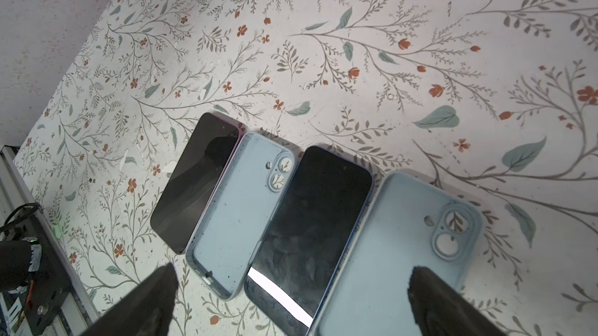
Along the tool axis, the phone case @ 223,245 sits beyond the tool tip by 120 millimeters.
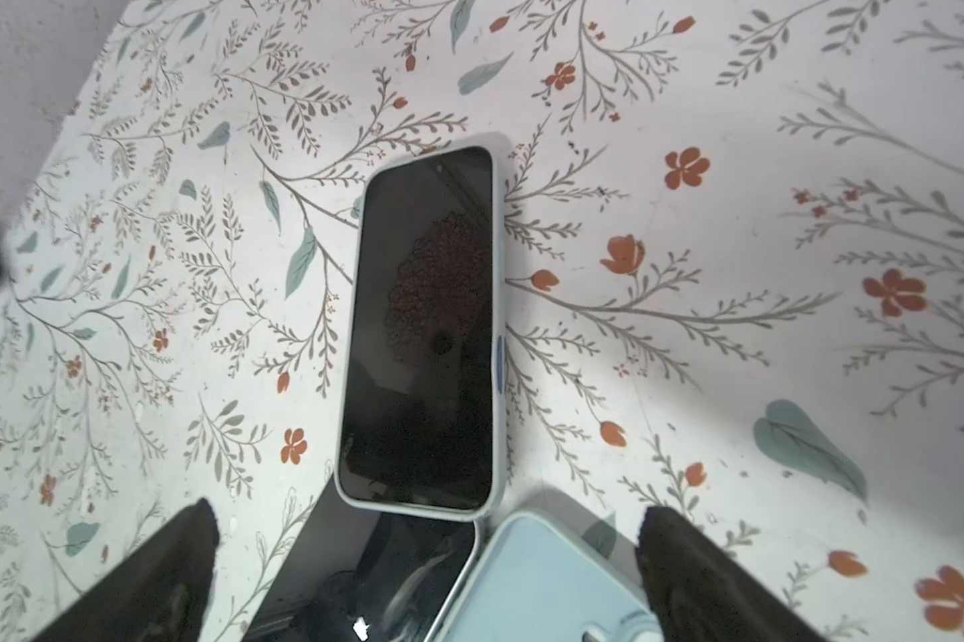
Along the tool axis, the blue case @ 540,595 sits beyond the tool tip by 35 millimeters.
